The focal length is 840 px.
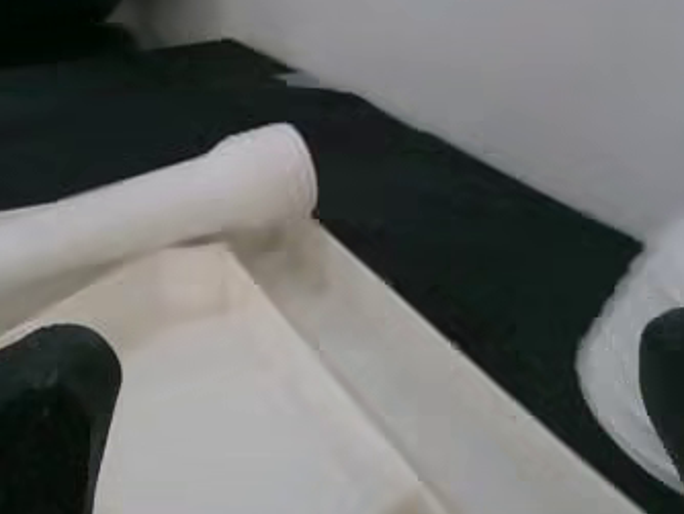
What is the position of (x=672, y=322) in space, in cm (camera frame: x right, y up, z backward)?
(3.7, -0.7, -9.5)

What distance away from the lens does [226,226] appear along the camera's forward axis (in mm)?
371

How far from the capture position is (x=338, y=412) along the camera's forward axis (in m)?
0.278

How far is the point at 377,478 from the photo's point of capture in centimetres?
24.7

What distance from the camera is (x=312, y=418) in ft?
0.925

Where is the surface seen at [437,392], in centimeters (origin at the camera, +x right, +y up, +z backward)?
(3.4, -4.9, -30.7)

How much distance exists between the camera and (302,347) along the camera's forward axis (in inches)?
12.19

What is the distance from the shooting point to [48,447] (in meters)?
0.077

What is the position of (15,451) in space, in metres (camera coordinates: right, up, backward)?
(-0.028, -0.017, -0.072)

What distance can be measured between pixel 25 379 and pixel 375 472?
183 mm

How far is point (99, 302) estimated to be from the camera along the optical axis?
0.338 m

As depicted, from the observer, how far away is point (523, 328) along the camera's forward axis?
0.374 meters

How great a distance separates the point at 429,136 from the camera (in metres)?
0.580
